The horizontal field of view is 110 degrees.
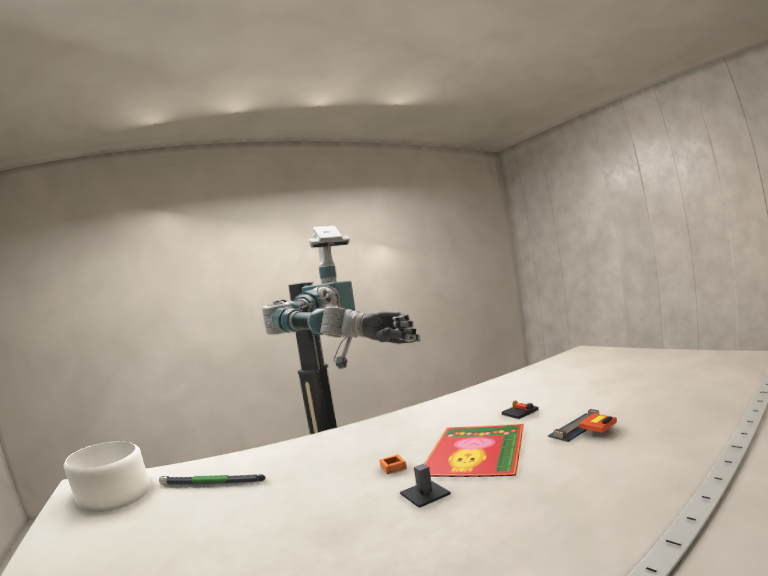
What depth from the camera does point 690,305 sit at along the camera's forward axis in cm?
216.1

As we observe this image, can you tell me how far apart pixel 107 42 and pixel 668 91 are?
3.213 meters

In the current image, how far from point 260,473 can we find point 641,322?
2726 mm

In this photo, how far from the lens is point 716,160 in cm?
183.4

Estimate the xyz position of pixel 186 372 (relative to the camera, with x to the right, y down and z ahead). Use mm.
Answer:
(-1263, 540, 2303)

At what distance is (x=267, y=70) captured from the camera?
5.618 ft

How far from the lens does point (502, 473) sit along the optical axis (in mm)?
888

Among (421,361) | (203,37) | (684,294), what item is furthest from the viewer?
(421,361)

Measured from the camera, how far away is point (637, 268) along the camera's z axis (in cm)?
252.3

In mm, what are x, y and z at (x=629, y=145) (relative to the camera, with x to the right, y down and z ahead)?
(1790, -1039, 2406)

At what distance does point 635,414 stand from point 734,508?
586mm

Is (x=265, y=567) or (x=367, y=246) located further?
(x=367, y=246)

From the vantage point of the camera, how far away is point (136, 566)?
22.76 inches

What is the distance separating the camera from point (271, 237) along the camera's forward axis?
103.09 inches

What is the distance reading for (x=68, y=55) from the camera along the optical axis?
108.8 centimetres

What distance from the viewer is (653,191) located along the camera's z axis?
230.9cm

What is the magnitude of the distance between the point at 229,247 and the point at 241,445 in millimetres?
1327

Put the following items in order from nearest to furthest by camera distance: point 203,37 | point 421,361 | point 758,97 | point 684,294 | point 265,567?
point 265,567, point 203,37, point 758,97, point 684,294, point 421,361

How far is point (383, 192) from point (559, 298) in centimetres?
174.8

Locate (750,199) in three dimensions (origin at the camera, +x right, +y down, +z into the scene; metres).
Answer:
(2.244, -0.542, 1.673)

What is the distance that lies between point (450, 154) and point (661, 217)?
1.855 m

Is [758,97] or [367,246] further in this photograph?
[367,246]

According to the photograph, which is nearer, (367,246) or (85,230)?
(85,230)
